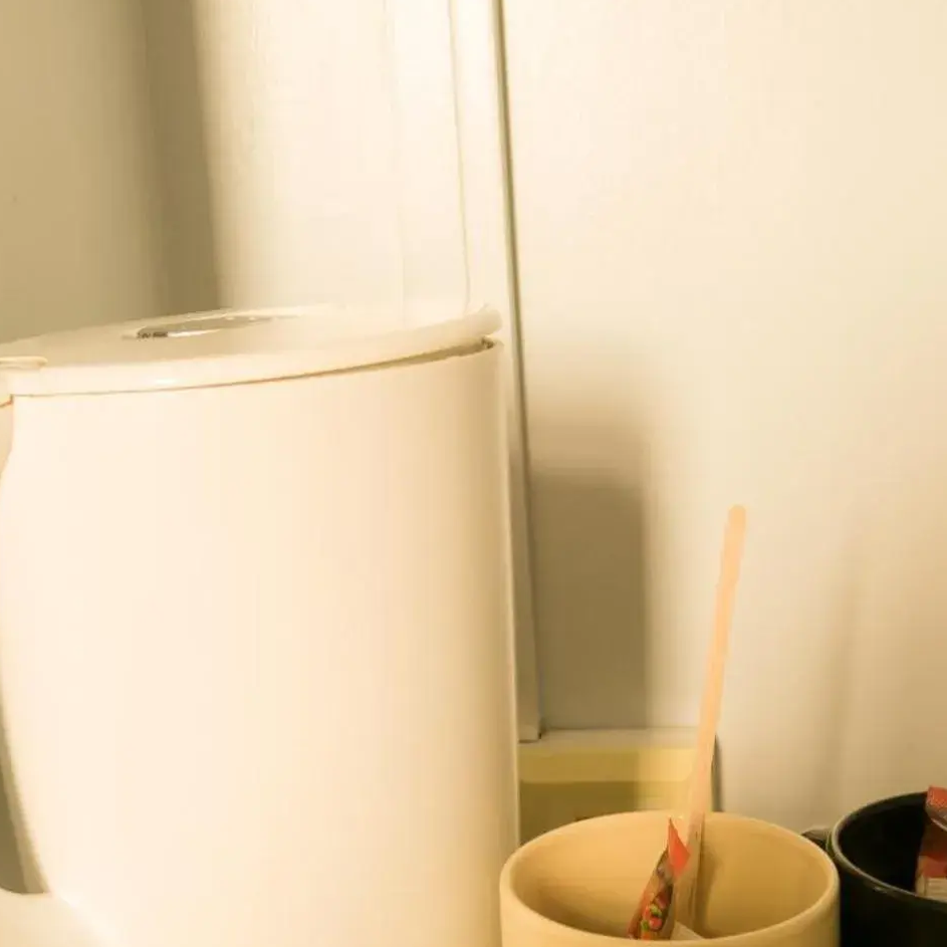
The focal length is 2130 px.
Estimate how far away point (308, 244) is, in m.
0.721
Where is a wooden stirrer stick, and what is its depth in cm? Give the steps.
Location: (711, 717)
Edge pixels: (682, 922), (739, 507)
Size in pixels = √((739 - 682)² + (922 - 507)²) = 419 px
Real size ≈ 10.9 cm
Depth = focal length · real size / size in pixels = 2130 · 10.9 / 419 = 55.4 cm
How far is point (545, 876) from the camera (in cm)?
56.9
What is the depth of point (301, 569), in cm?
50.6
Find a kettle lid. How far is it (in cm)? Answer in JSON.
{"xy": [221, 348], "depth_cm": 51.1}
